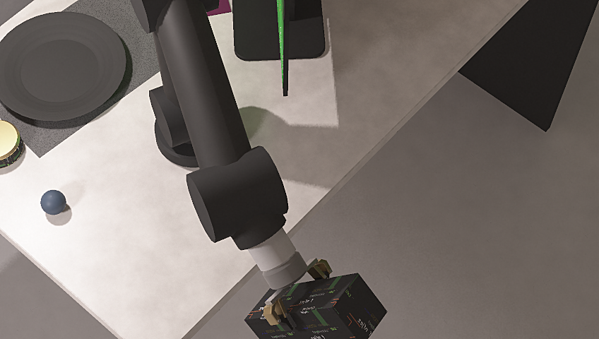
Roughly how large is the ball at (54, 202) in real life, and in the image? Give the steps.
Physical size: about 4.2 cm
Edges: (40, 202), (66, 202)
Apparent size = 66 - 40 = 26 px
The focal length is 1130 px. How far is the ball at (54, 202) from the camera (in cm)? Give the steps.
Distance from the camera = focal length * physical size / apparent size = 1130 * 4.2 / 26 = 182.5 cm
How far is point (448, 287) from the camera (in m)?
2.868
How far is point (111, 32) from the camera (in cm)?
208.8
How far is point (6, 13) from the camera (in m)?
2.658
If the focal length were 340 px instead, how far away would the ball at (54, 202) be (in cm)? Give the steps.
Distance from the camera = focal length * physical size / apparent size = 340 * 4.2 / 26 = 54.9 cm
